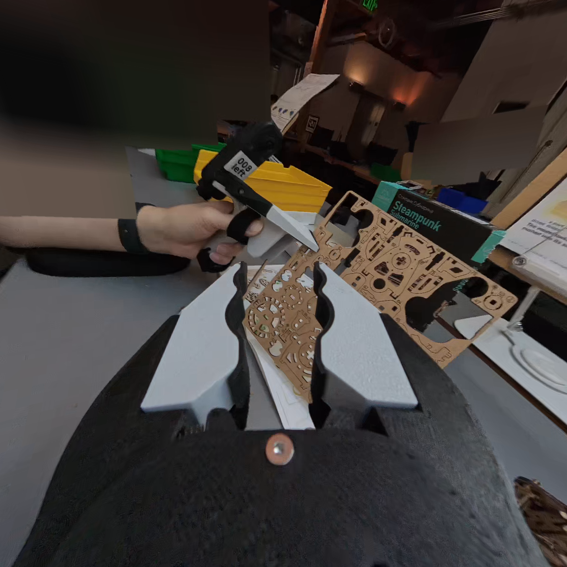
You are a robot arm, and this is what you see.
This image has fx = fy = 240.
Tell me the distance between the point at (259, 378) and the point at (35, 376). Use inches. Tell me briefly.
Approximately 7.3 inches.

Work out how far the point at (108, 523) is from the camera's viewpoint. Use inches. Tell me briefly.
Looks like 1.6 inches.

What's the depth to the point at (177, 350)? Use inches. Answer in a sentence.
It's roughly 3.1 inches from the lens.

Identify the one closer to the camera: the point at (298, 300) or the point at (179, 195). Tell me briefly.
The point at (298, 300), I think.

How far away does the point at (101, 338) sit from the point where this was shot? Use inches. Answer in a sentence.
The camera is 9.2 inches from the point at (101, 338).

